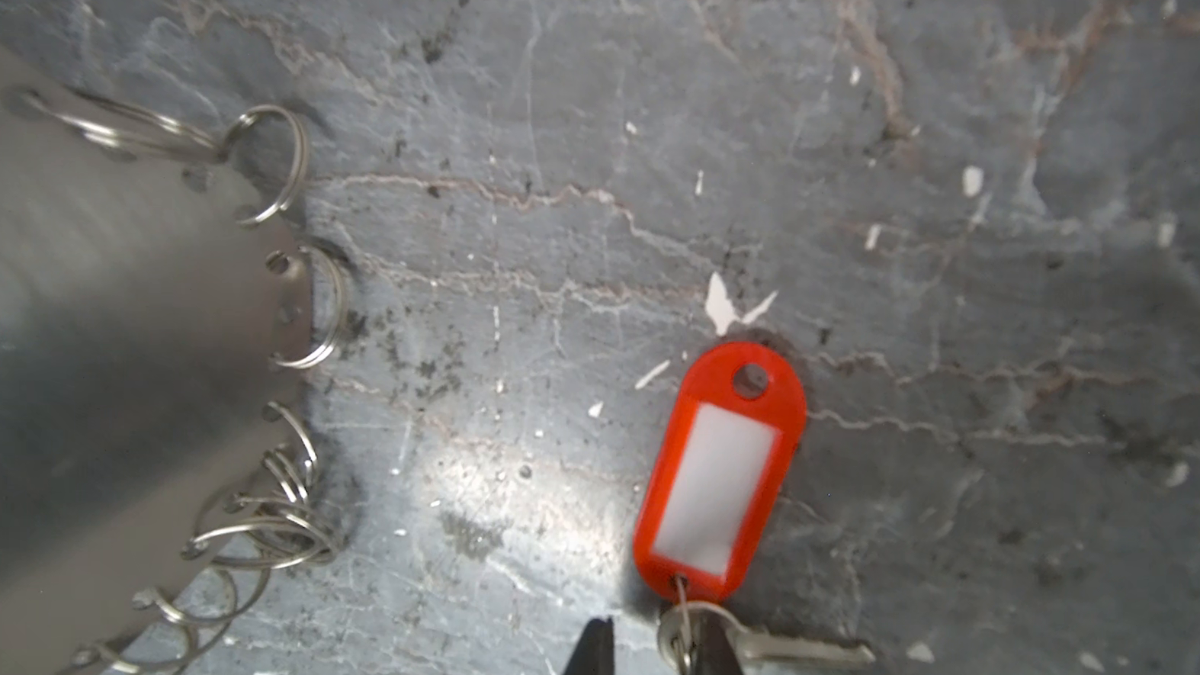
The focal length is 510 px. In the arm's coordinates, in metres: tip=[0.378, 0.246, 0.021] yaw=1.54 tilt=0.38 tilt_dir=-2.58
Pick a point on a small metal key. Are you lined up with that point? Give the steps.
Small metal key: pixel (800, 654)
Going straight down, the gripper lands at: (657, 613)
Offset right in the image: about 0.028 m
Offset up in the image: about -0.003 m
Image right, in the arm's axes = (cos(yaw), sin(yaw)) = (cos(1.54), sin(1.54)) = (0.031, 1.000)
Image up, in the arm's axes = (-sin(yaw), cos(yaw)) = (-1.000, 0.031)
Move = offset right * image right + offset up * image up = 0.028 * (0.031, 1.000) + (-0.003) * (-1.000, 0.031) = (0.004, 0.028) m
Target = tip + move = (0.378, 0.246) + (0.004, 0.028) = (0.382, 0.274) m
Distance to move = sqrt(0.004^2 + 0.028^2) = 0.028 m
Lined up (within 0.02 m)? 0.028 >= 0.02, so no
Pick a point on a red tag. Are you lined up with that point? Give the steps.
Red tag: pixel (718, 470)
Going straight down, the gripper lands at: (657, 613)
Offset right in the image: about 0.011 m
Offset up in the image: about 0.029 m
Image right, in the arm's axes = (cos(yaw), sin(yaw)) = (cos(1.54), sin(1.54)) = (0.031, 1.000)
Image up, in the arm's axes = (-sin(yaw), cos(yaw)) = (-1.000, 0.031)
Move = offset right * image right + offset up * image up = 0.011 * (0.031, 1.000) + 0.029 * (-1.000, 0.031) = (-0.029, 0.012) m
Target = tip + move = (0.378, 0.246) + (-0.029, 0.012) = (0.349, 0.258) m
Distance to move = sqrt((-0.029)^2 + 0.012^2) = 0.031 m
Lined up (within 0.02 m)? 0.031 >= 0.02, so no
